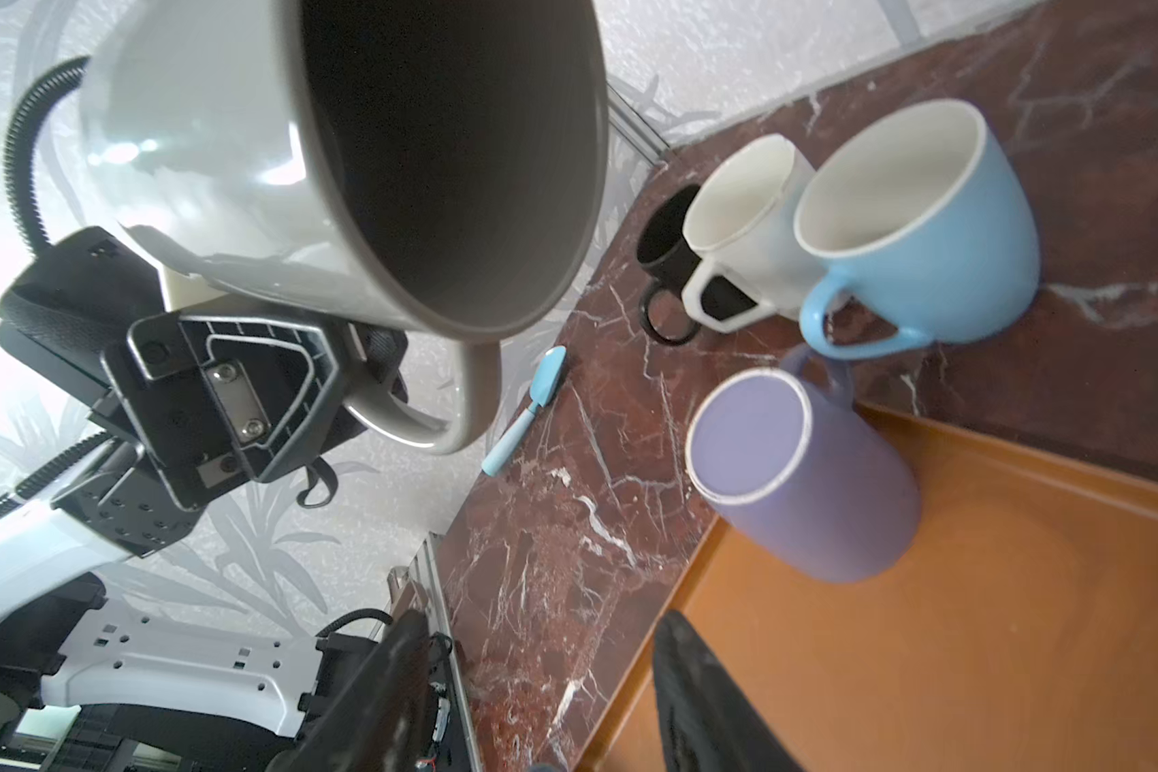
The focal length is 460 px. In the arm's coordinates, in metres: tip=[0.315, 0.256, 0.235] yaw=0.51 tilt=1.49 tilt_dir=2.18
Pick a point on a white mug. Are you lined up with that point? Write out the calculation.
White mug: pixel (738, 237)
Spot straight below the gripper: below the picture
Error right in the picture ≈ 0.079 m
Error up in the picture ≈ 0.234 m
Picture right, in the arm's axes = (cos(yaw), sin(yaw)) = (cos(0.51), sin(0.51)) = (0.873, 0.488)
Picture up, in the arm's axes = (-sin(yaw), cos(yaw)) = (-0.488, 0.873)
Move = error right * picture right + error up * picture up = 0.079 * (0.873, 0.488) + 0.234 * (-0.488, 0.873) = (-0.045, 0.243) m
Target = tip + move = (0.315, 0.256) + (-0.045, 0.243) = (0.270, 0.499) m
Distance to move = sqrt((-0.045)^2 + 0.243^2) = 0.247 m
Lined up (within 0.02 m)? 0.247 >= 0.02, so no
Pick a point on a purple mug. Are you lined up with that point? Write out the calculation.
Purple mug: pixel (798, 472)
Spot straight below the gripper: below the picture
Error right in the picture ≈ 0.029 m
Error up in the picture ≈ 0.099 m
Picture right, in the arm's axes = (cos(yaw), sin(yaw)) = (cos(0.51), sin(0.51)) = (0.873, 0.488)
Picture up, in the arm's axes = (-sin(yaw), cos(yaw)) = (-0.488, 0.873)
Move = error right * picture right + error up * picture up = 0.029 * (0.873, 0.488) + 0.099 * (-0.488, 0.873) = (-0.023, 0.101) m
Target = tip + move = (0.315, 0.256) + (-0.023, 0.101) = (0.292, 0.357) m
Distance to move = sqrt((-0.023)^2 + 0.101^2) = 0.104 m
Lined up (within 0.02 m)? 0.104 >= 0.02, so no
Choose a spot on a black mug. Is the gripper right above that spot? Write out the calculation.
Black mug: pixel (657, 237)
Spot straight below the gripper: below the picture
Error right in the picture ≈ 0.032 m
Error up in the picture ≈ 0.382 m
Picture right, in the arm's axes = (cos(yaw), sin(yaw)) = (cos(0.51), sin(0.51)) = (0.873, 0.488)
Picture up, in the arm's axes = (-sin(yaw), cos(yaw)) = (-0.488, 0.873)
Move = error right * picture right + error up * picture up = 0.032 * (0.873, 0.488) + 0.382 * (-0.488, 0.873) = (-0.158, 0.349) m
Target = tip + move = (0.315, 0.256) + (-0.158, 0.349) = (0.157, 0.605) m
Distance to move = sqrt((-0.158)^2 + 0.349^2) = 0.383 m
Lined up (within 0.02 m)? 0.383 >= 0.02, so no
